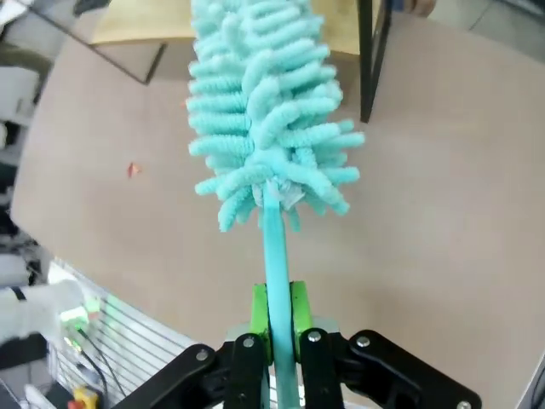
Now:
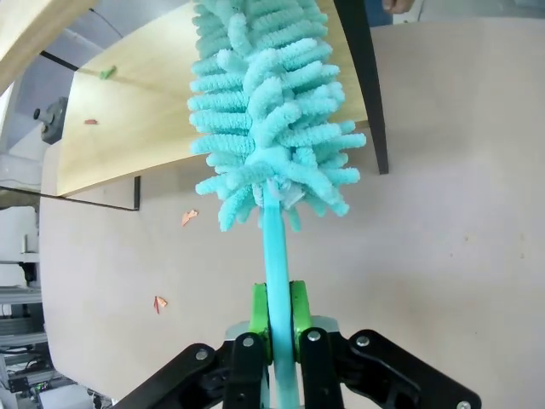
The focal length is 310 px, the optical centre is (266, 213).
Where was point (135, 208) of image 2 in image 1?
[145, 81]
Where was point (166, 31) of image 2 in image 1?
out of view
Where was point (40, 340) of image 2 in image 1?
[2, 201]
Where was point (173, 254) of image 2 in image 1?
[163, 130]
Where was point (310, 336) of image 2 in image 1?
on the gripper
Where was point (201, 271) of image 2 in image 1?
[183, 150]
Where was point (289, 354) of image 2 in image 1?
on the gripper
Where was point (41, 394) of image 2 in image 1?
out of view
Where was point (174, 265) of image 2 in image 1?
[161, 140]
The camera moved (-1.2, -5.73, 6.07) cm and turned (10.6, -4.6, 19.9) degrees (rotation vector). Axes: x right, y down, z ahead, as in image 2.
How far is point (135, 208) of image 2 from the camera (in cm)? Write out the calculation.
Same point in image 1: (145, 81)
Lens distortion: too large to triangulate
Estimated depth ≈ 57.9 cm
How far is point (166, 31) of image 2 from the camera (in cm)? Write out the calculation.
Same point in image 1: out of view, so can't triangulate
Estimated depth ≈ 31.2 cm
